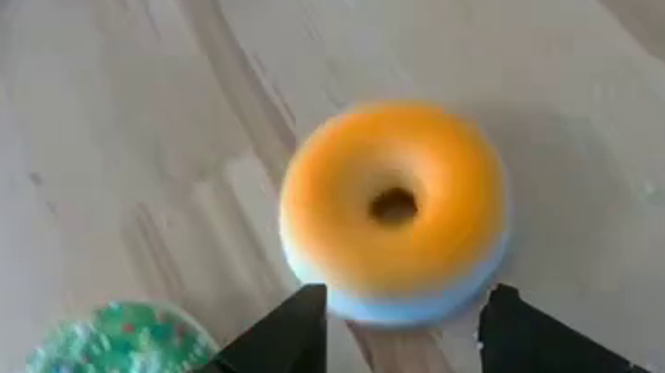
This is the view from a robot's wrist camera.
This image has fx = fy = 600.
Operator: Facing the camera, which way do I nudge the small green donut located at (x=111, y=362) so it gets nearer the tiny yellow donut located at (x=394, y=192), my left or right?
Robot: left
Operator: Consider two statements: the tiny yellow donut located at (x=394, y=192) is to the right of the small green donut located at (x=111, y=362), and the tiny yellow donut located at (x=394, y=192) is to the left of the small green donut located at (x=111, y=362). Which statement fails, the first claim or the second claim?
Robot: the second claim
